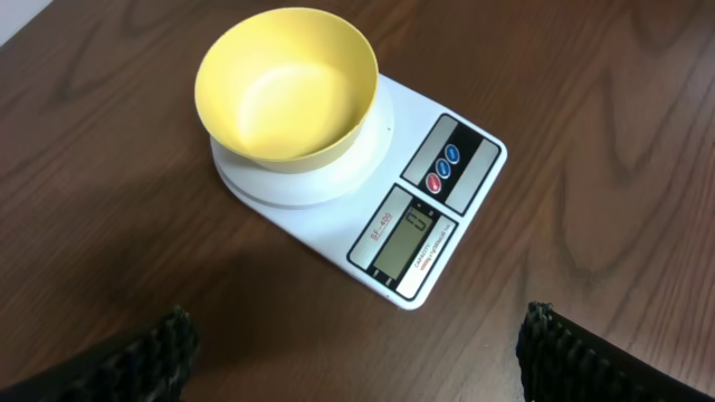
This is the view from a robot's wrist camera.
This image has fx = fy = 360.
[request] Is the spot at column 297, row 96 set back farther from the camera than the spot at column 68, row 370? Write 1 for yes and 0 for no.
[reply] 1
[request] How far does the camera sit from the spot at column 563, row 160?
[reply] Approximately 29.5 cm.
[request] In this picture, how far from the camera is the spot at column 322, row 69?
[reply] Maybe 27.9 cm.
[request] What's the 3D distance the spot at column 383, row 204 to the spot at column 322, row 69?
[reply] Roughly 11.5 cm in a straight line.
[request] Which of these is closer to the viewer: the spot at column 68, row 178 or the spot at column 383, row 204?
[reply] The spot at column 383, row 204 is in front.
